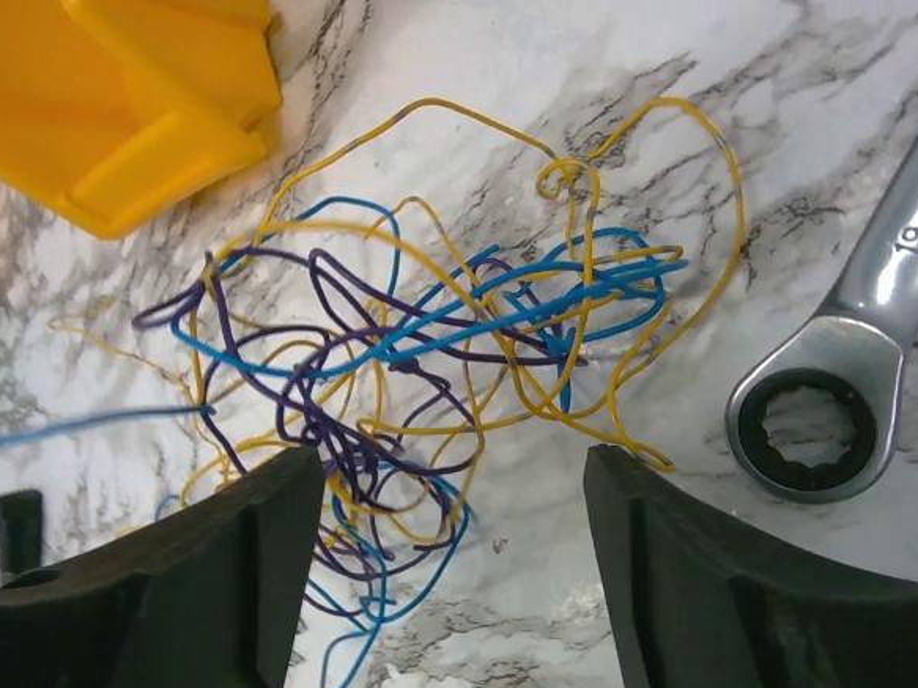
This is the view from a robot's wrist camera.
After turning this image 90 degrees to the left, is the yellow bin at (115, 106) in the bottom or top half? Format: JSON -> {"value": "bottom"}
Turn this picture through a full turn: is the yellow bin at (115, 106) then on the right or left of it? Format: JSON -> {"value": "left"}
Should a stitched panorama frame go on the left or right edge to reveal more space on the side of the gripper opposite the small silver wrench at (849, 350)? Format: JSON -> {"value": "left"}
